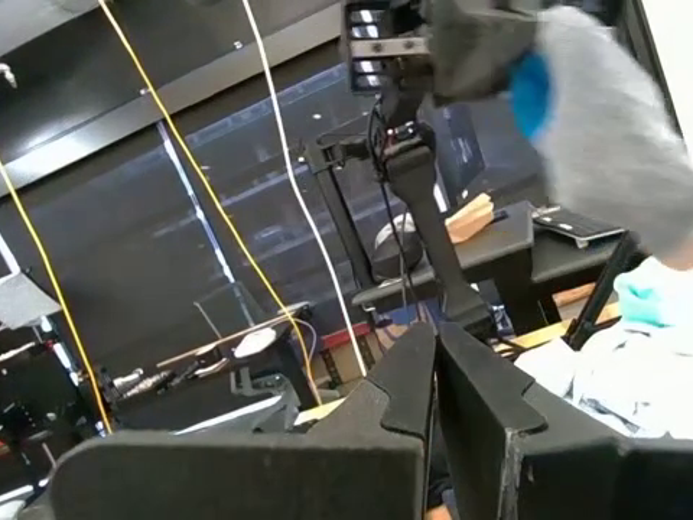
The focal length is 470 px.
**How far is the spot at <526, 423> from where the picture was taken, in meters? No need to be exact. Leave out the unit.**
0.06

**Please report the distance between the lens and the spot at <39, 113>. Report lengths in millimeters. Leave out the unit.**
3325

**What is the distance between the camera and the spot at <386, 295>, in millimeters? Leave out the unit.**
1131

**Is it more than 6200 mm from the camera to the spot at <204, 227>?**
no

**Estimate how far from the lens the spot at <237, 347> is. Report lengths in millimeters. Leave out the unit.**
2241

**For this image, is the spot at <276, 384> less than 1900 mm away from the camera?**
no

